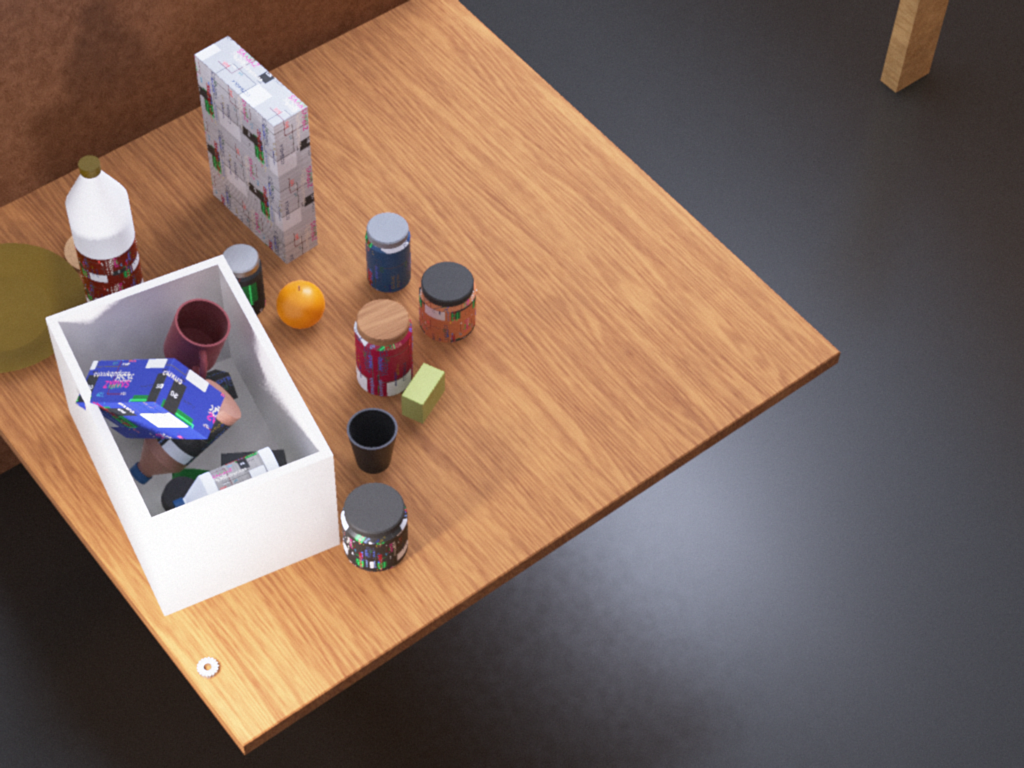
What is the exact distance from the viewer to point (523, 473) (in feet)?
9.368

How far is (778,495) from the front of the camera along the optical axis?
361.0cm

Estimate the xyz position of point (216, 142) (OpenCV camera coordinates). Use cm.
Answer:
(-45.0, -36.8, 302.7)

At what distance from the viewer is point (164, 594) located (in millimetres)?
2659

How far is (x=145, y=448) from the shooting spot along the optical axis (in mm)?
2698

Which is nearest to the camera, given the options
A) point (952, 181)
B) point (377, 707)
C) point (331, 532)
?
point (331, 532)

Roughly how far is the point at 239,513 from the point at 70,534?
1018mm

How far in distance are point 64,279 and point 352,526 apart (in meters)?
0.680

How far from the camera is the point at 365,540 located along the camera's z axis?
268.4cm

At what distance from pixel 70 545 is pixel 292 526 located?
0.957 meters

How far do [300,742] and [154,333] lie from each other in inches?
32.39

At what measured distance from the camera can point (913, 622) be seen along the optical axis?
3.460 meters

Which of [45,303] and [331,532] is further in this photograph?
[45,303]

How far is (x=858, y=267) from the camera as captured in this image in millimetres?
3938

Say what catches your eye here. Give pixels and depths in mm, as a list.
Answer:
- bottle [102, 232]: 2823 mm

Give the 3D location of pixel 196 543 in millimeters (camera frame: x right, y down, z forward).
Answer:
(-414, 209, 2603)

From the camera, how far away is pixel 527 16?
433.7cm

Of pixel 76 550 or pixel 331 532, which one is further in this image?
pixel 76 550
